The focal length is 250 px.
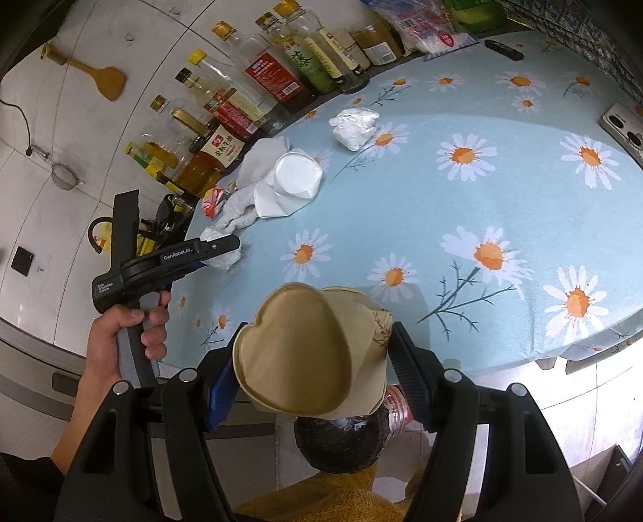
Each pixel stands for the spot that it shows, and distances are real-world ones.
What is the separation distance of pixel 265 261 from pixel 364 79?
1.065 feet

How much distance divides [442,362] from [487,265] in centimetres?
7.1

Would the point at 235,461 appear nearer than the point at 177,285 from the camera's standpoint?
No

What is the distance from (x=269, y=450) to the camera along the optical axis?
106.1 cm

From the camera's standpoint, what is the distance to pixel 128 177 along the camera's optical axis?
0.605 metres

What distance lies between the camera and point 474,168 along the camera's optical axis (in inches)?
6.49

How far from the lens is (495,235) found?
0.139m

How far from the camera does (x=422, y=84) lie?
0.782ft

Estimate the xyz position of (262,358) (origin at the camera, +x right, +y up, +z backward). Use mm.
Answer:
(-21, -34, -86)

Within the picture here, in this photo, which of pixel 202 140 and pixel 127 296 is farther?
pixel 202 140

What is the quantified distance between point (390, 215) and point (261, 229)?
0.183m

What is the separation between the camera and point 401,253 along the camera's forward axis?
0.604ft

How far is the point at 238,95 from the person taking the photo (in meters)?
0.353

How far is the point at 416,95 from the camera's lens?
0.239 meters

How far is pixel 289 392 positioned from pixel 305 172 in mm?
223

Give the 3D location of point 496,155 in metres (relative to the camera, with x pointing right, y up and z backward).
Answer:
(0.151, 0.094, -0.153)

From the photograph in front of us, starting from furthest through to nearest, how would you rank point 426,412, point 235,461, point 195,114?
point 235,461
point 195,114
point 426,412

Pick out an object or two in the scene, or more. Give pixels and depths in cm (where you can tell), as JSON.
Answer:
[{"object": "phone", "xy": [623, 125]}, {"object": "dark bin", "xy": [342, 446], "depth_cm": 52.1}, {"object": "brown paper bag", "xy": [306, 349], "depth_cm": 8.6}]
